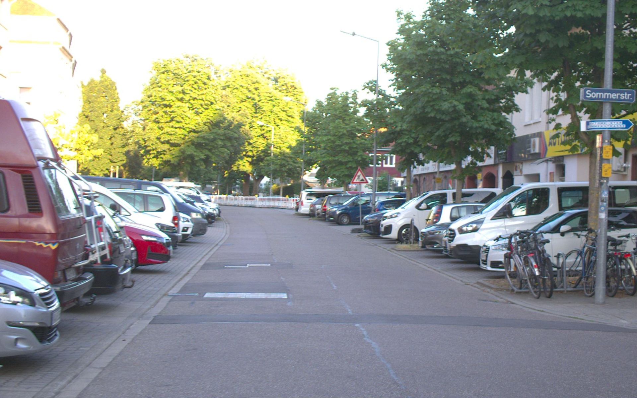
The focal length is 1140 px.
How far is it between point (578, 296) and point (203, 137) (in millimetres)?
48301

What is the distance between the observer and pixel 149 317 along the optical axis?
14.6 m

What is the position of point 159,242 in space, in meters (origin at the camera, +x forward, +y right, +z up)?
(22.06, -3.04, -0.92)

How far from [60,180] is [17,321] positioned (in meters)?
3.43

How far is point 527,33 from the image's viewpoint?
22670 mm

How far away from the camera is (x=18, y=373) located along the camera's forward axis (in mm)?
9735

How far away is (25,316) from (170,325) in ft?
16.2

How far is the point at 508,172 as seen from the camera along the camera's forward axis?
52589 millimetres

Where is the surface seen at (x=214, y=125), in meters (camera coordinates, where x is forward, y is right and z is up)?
(68.11, -6.11, 4.15)

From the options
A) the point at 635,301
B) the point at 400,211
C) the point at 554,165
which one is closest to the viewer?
the point at 635,301

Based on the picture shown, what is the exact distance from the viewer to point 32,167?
11.6 metres

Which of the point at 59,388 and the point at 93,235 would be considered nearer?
the point at 59,388

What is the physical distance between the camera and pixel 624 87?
20.5 metres

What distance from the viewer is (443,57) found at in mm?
34203

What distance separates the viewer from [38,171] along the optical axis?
11.6m

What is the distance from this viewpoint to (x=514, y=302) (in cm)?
1843

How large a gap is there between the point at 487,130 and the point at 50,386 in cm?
2608

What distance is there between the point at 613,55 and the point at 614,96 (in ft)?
10.1

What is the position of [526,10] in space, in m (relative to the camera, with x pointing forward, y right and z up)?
(18.94, 3.51, 3.05)

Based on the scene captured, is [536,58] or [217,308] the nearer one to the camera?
[217,308]

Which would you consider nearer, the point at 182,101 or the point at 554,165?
the point at 554,165

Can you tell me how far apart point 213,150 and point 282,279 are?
150ft

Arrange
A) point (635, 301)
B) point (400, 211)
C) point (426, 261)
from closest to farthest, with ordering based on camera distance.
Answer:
point (635, 301) → point (426, 261) → point (400, 211)
